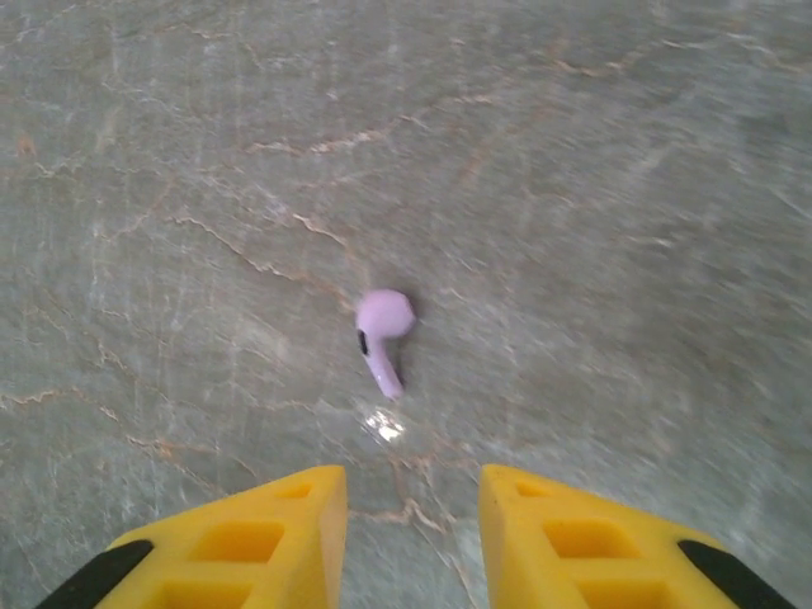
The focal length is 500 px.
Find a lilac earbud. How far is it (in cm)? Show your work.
Pixel: (385, 316)
Edges: (374, 378), (391, 290)
Size in pixels = sqrt((391 - 374)^2 + (378 - 290)^2) = 90 px
Physical size: about 2.7 cm
Distance from the camera = focal length * physical size / size in pixels = 500 * 2.7 / 90 = 15.0 cm
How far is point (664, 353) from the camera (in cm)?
11.9
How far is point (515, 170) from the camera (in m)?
0.134
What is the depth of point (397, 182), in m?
0.152
